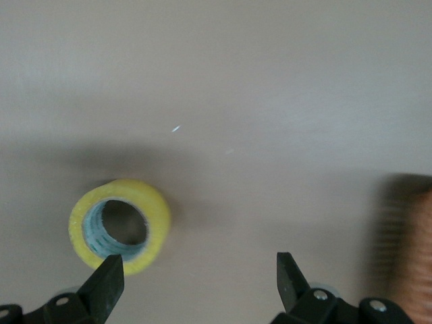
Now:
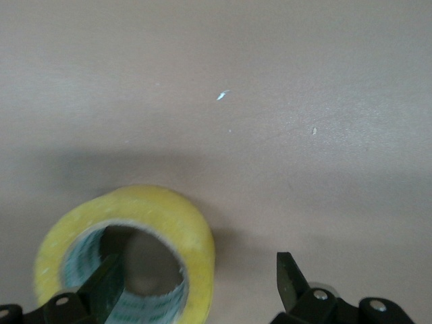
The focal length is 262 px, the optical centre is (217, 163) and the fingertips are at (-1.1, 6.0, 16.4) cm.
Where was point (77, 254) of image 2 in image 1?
[91, 215]
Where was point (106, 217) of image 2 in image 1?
[108, 195]
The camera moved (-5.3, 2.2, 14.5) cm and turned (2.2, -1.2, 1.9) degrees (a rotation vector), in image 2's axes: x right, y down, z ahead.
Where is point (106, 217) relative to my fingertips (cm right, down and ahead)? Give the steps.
Same point in image 1: (108, 195)
Lens distortion: small
Without the rotation = (108, 195) rotated by (-2.2, 1.2, -1.9) degrees = (115, 208)
Disparity in x = 115 - 106 = 9 px, too small to triangulate
Estimated depth ≈ 15.4 cm
Right of the camera = (x - centre x) * depth / focal length = (106 - 217) * 15.4 / 262 = -6.5 cm
Down from the camera = (y - centre y) * depth / focal length = (217 - 163) * 15.4 / 262 = 3.2 cm
From the fingertips = (right, down, depth) - fingertips = (-6.5, 3.2, 15.4) - (-1.1, 6.0, 16.4) = (-5.4, -2.8, -1.0) cm
Is that point where the fingertips would close? no
